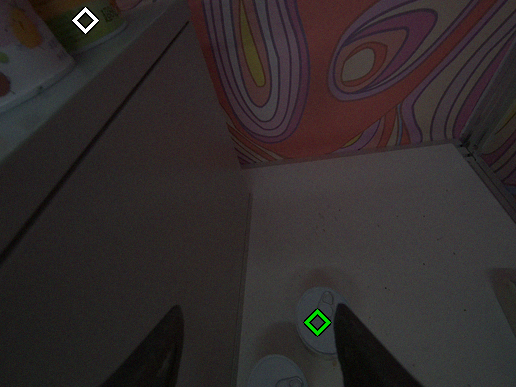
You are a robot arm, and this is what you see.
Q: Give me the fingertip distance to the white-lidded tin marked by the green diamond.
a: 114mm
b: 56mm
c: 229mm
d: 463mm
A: c: 229mm
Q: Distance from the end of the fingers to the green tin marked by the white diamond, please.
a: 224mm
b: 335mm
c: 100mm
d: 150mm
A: a: 224mm
